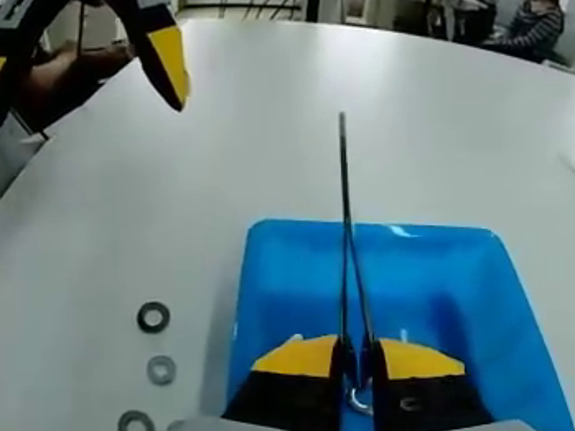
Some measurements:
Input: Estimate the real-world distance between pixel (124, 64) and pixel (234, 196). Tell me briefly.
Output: Looks like 845 mm.
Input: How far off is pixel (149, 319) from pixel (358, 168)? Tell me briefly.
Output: Approximately 191 mm.
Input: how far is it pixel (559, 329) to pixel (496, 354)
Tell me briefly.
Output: Best guess: 75 mm.
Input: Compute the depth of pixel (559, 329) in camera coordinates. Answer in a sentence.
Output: It's 159 mm away.
